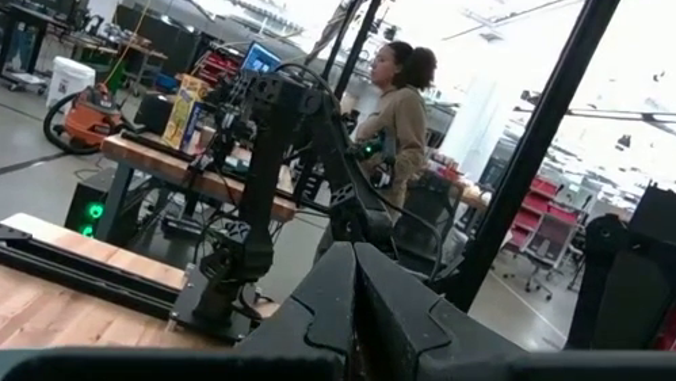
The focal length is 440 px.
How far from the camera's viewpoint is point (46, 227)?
790mm

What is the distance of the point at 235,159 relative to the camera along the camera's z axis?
6.636ft

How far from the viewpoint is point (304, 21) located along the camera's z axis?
5.272 m

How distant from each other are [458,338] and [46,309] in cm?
68.8

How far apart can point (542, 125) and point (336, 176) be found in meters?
0.325

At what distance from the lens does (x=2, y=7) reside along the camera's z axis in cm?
486.0

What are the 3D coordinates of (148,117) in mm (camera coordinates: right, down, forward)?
(-930, -359, 2098)

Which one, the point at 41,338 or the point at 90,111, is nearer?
the point at 41,338

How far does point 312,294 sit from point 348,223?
1.611 feet

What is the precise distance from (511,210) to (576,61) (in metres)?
0.238

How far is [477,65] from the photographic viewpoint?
5263mm

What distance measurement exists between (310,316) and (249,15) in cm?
568.0

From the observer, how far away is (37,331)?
54.0cm

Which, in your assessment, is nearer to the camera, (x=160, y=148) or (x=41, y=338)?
(x=41, y=338)

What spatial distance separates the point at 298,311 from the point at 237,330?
675 millimetres

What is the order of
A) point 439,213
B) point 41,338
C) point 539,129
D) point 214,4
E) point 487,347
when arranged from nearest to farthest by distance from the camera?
point 487,347 → point 41,338 → point 539,129 → point 439,213 → point 214,4

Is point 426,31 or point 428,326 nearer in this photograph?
point 428,326

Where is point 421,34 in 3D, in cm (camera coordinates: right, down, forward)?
(100.3, -187.4, 529.9)

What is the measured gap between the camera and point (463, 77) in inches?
209.25

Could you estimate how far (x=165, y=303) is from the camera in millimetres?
706

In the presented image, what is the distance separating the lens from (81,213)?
2143mm

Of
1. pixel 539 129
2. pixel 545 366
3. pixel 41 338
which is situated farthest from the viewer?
pixel 539 129

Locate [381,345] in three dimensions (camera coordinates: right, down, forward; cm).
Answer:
(0.8, 2.7, 7.8)
